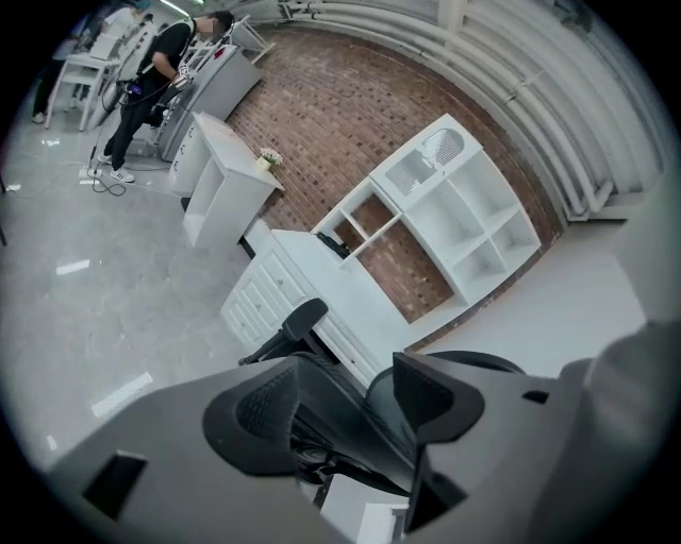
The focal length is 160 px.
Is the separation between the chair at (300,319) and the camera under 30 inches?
yes
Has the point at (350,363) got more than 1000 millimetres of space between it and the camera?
no
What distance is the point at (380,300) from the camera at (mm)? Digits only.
1103
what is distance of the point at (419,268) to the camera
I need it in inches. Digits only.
44.9
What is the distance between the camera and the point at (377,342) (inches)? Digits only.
30.0
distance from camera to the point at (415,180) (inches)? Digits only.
30.8
